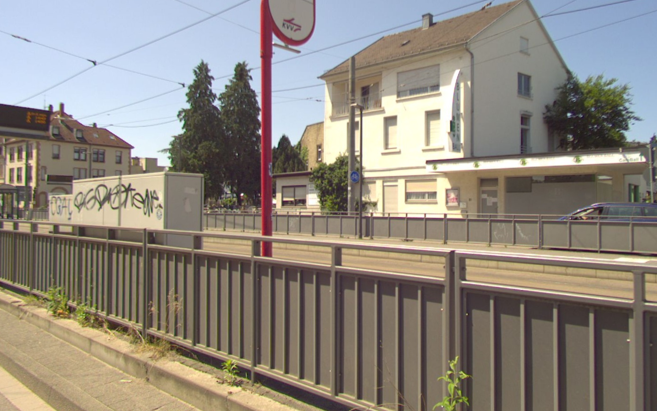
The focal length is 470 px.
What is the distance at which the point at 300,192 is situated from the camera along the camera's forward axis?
1355 inches

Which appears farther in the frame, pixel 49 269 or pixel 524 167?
pixel 524 167

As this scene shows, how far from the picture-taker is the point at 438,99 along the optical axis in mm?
26742

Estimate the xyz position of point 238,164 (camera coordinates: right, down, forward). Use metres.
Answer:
(-9.51, -4.28, 49.86)

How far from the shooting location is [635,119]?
28.6 meters

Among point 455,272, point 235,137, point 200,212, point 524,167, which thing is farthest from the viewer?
point 235,137

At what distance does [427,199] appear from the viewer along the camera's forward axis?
27.4 meters

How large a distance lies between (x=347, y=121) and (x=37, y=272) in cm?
2686

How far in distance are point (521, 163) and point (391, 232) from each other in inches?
367

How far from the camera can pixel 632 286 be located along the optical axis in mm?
8420

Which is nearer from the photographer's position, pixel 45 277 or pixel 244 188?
pixel 45 277

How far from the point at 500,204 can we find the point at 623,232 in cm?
1323

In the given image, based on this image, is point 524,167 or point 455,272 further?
point 524,167

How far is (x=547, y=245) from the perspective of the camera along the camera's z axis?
1244 cm

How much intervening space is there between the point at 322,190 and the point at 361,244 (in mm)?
18185

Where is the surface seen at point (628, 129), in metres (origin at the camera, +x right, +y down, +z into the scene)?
(18.90, -4.67, 29.02)

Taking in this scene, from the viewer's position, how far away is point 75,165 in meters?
76.3

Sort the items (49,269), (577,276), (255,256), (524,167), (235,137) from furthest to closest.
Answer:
1. (235,137)
2. (524,167)
3. (255,256)
4. (577,276)
5. (49,269)

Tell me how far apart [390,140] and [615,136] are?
1348cm

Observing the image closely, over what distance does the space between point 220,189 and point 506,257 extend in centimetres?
4114

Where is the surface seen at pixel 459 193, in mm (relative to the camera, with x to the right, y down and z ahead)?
(7283, -628, 25873)

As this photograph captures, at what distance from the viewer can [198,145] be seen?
1874 inches

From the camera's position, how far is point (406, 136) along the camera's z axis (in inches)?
1110
